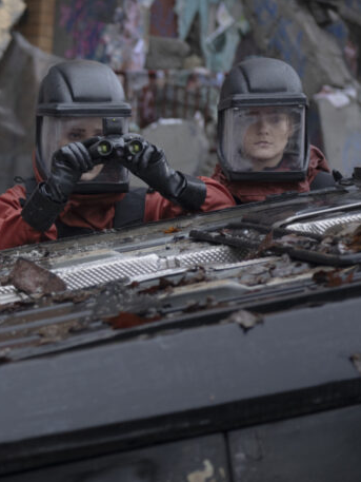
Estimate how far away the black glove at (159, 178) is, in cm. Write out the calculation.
Edges: (125, 143), (204, 203)
Physical span ~ 24.0 cm
Apparent span = sqrt((204 - 125)**2 + (203 - 143)**2) = 99 px
Focal length ~ 1630 px
Distance from the camera = focal length * physical span / apparent span = 1630 * 24.0 / 99 = 395.2 cm
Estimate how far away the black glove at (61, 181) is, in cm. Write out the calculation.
Edges: (84, 144), (29, 226)
Physical span ~ 24.2 cm
Apparent span = sqrt((84 - 29)**2 + (226 - 144)**2) = 99 px
Distance from the camera = focal length * physical span / apparent span = 1630 * 24.2 / 99 = 398.4 cm
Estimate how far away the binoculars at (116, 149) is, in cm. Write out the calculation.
Edges: (88, 149), (144, 145)
Physical span ~ 13.7 cm
Apparent span = sqrt((144 - 88)**2 + (149 - 145)**2) = 56 px
Distance from the camera = focal length * physical span / apparent span = 1630 * 13.7 / 56 = 398.8 cm
